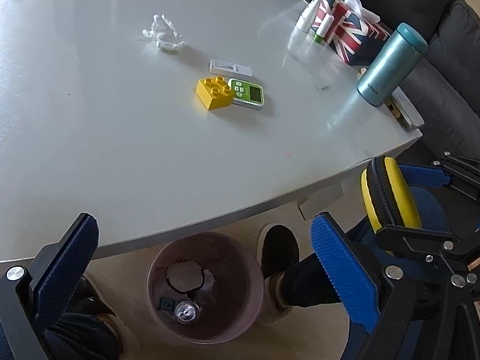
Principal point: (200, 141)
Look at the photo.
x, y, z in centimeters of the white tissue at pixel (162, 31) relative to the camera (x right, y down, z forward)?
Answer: (-5.7, -15.0, 32.3)
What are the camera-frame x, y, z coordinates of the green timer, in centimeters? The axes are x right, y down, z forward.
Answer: (5.3, -6.4, 31.8)
